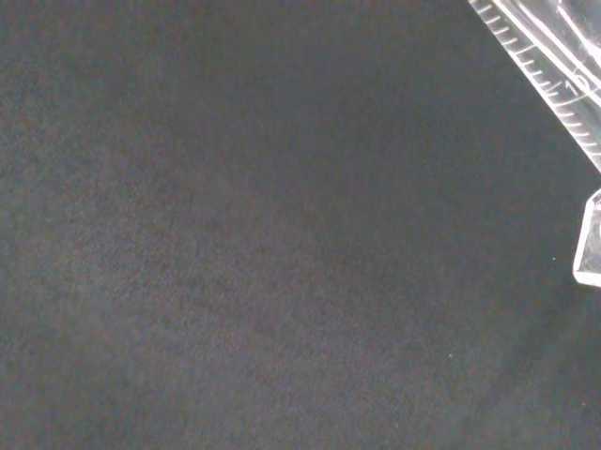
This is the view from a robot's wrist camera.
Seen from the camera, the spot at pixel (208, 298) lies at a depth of 27.4cm.
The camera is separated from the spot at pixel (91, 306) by 27.3cm.
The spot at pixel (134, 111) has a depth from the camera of 26.3cm.
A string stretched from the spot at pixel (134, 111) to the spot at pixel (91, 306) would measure 9.4cm.
